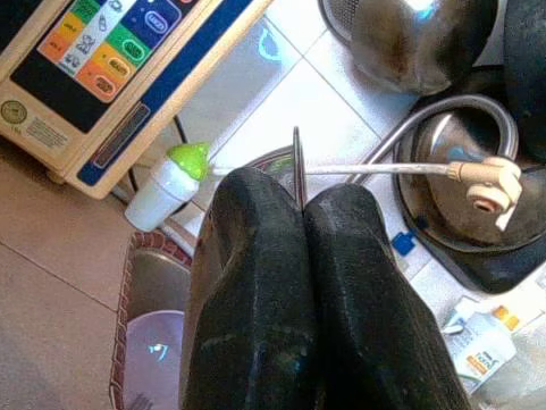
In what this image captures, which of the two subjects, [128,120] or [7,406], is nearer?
[7,406]

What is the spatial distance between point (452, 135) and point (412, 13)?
0.588 feet

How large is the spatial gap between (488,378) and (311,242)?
0.76 meters

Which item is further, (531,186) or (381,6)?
(531,186)

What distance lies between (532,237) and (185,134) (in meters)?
0.48

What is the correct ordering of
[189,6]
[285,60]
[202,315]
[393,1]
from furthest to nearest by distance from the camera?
[285,60] > [393,1] > [189,6] > [202,315]

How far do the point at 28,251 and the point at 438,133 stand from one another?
498 mm

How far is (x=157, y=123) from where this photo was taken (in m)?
0.40

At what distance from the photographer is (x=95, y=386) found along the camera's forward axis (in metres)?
0.26

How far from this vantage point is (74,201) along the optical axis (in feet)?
1.41

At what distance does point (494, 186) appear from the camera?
0.49m

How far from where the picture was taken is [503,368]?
2.362 feet

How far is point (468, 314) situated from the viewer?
693 millimetres

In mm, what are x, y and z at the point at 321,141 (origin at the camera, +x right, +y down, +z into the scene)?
(67, -88, 635)

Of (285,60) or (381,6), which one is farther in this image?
(285,60)

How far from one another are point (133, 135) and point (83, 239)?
0.324ft

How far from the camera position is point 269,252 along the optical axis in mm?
71

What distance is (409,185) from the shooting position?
0.65 m

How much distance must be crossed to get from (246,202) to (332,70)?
0.54 m

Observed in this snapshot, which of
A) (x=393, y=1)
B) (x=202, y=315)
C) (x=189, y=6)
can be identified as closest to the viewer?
(x=202, y=315)

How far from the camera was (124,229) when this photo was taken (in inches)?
18.47

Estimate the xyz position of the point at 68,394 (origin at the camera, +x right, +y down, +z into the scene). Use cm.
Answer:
(-10.8, 10.0, 24.2)

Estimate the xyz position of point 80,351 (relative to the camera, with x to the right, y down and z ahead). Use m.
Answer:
(-0.116, 0.088, 0.274)
